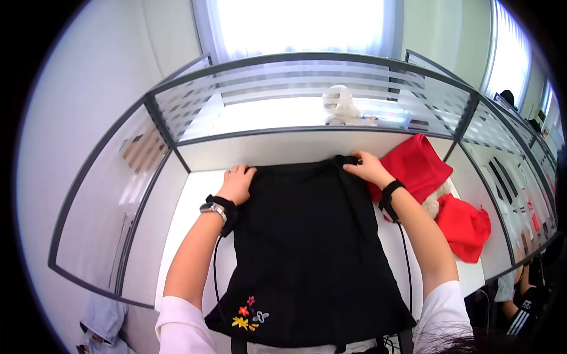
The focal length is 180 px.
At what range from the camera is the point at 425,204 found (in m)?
0.381

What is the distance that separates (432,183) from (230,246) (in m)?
0.554

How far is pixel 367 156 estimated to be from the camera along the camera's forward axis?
17.30 inches

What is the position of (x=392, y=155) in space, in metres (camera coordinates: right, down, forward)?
(0.307, -0.107, 0.501)

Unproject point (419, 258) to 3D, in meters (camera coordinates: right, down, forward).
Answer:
(0.246, 0.134, 0.275)

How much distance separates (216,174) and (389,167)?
58.8 cm

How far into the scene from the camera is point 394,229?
1.242ft

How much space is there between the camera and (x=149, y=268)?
0.358 meters

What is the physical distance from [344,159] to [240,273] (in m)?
0.406

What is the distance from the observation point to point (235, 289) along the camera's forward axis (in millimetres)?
350

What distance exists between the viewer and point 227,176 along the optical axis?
46.8cm

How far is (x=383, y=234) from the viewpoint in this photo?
0.400m

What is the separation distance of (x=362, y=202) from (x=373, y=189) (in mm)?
65

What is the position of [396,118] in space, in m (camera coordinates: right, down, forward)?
(0.410, -0.284, 0.601)

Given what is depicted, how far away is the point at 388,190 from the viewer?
0.363 metres

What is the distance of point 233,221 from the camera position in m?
0.402

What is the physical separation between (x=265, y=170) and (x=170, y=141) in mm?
337
